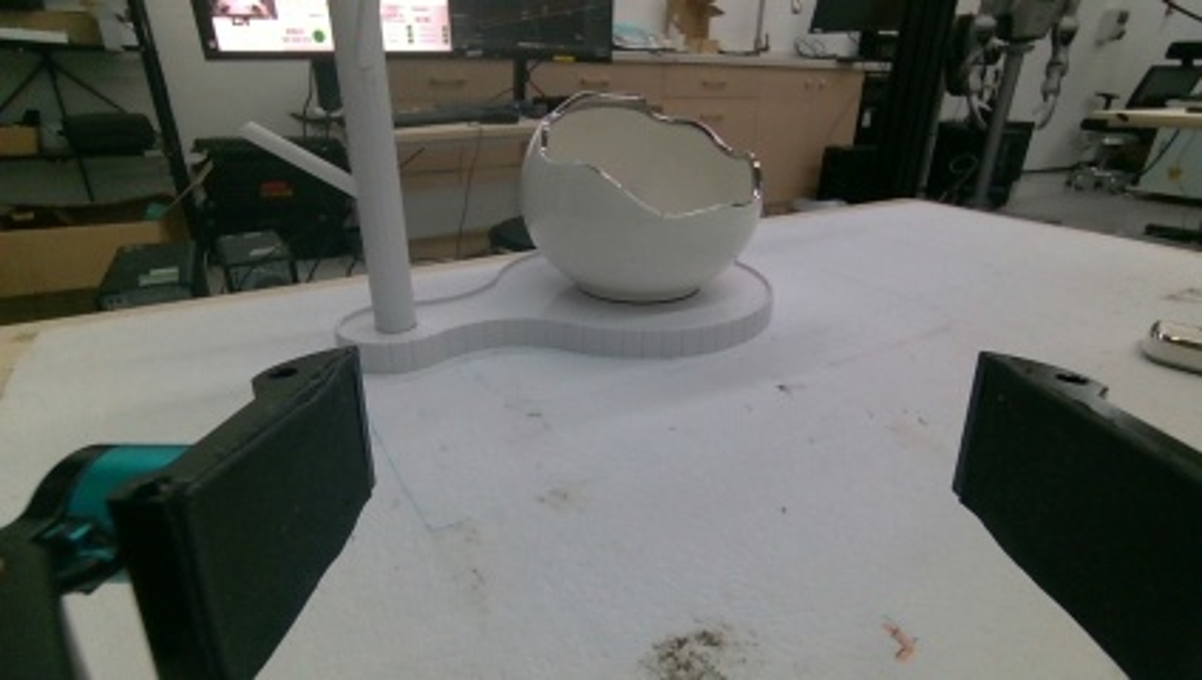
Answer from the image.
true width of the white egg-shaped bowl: 12.3 centimetres
